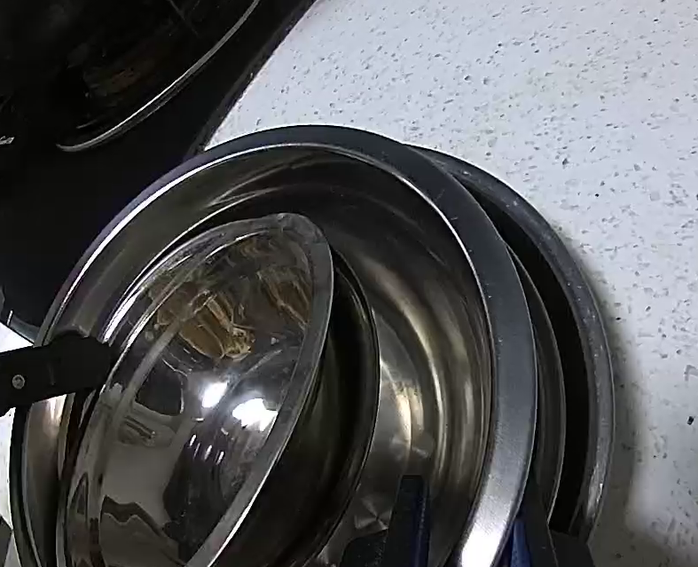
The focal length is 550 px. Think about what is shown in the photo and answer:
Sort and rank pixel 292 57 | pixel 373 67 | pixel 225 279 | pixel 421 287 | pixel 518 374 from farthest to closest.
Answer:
pixel 292 57, pixel 373 67, pixel 225 279, pixel 421 287, pixel 518 374

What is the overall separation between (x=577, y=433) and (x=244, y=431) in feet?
0.306

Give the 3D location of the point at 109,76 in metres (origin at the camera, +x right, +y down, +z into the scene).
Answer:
(-0.181, -0.154, 0.353)

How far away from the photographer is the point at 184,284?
171 millimetres

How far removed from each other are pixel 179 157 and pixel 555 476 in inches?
9.36

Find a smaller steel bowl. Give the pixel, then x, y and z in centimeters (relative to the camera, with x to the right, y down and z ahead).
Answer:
(197, 422), at (-4.8, 4.2, 16.1)

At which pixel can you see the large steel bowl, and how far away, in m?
(498, 378), 0.102 m

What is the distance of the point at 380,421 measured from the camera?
12.8cm

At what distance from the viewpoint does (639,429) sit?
0.412 ft

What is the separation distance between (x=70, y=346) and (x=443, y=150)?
0.152m

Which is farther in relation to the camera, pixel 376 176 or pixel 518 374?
pixel 376 176

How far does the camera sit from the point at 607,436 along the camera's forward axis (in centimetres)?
11.5

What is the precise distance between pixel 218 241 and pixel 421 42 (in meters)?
0.150

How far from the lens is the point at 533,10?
228 millimetres

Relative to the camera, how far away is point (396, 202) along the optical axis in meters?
0.142

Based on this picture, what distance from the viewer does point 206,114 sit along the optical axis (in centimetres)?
28.4

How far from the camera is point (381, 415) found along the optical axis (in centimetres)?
12.9

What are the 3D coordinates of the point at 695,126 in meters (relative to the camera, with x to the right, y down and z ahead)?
(0.122, -0.062, 0.163)

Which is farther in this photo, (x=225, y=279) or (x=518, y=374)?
(x=225, y=279)
